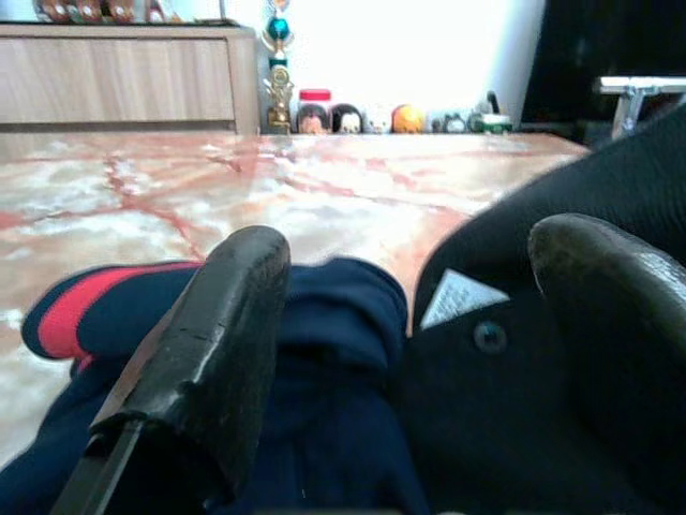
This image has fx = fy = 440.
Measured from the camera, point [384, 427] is 5 in away.
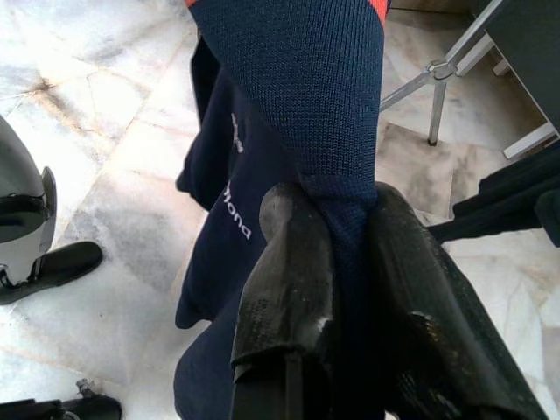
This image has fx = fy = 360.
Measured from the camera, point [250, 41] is 3 in away.
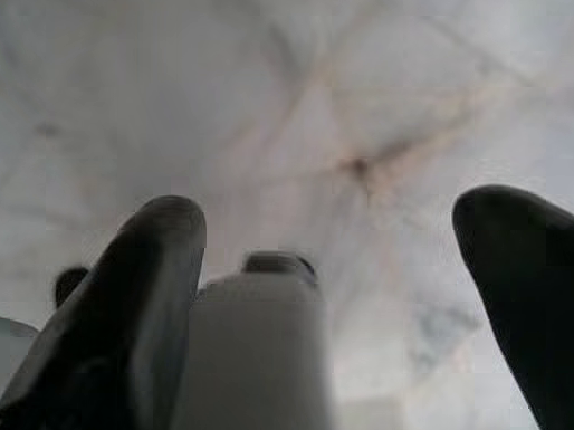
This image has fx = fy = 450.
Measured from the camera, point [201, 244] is 4 in away.
